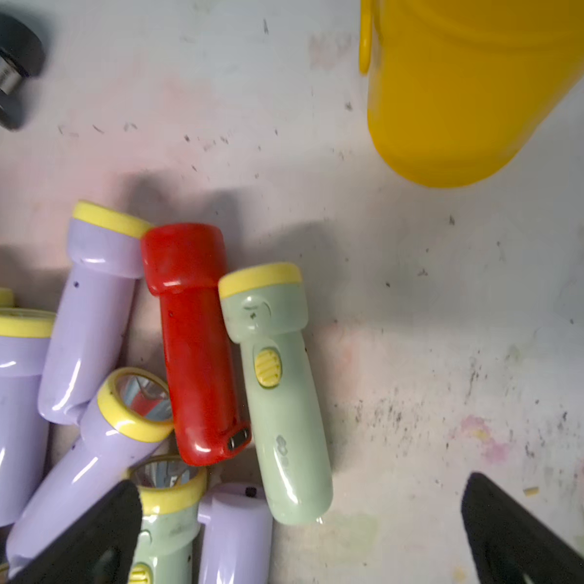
Operator: If the red flashlight were dragged vertically to the bottom of the photo, would the bottom-left quarter contain it?
Robot: Yes.
Operator: If this photo were cropped to just its right half, would most of the red flashlight survive the crop?
Robot: No.
